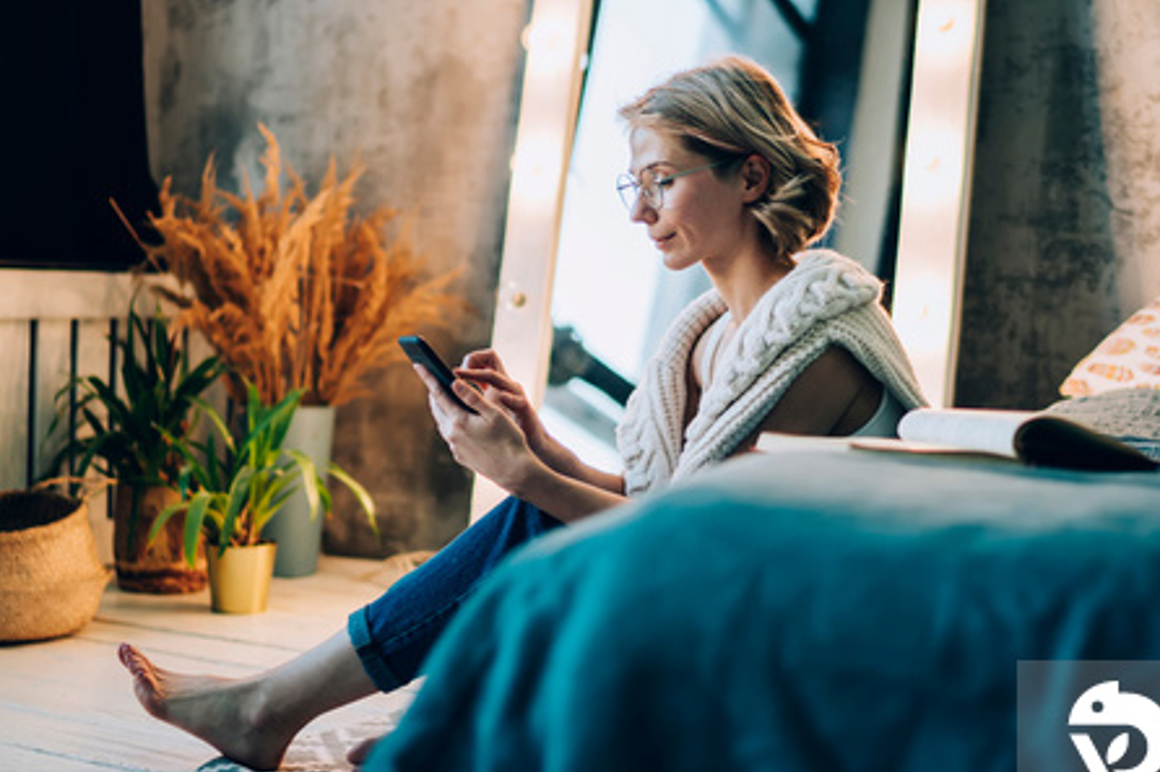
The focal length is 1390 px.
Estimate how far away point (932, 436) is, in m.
1.13
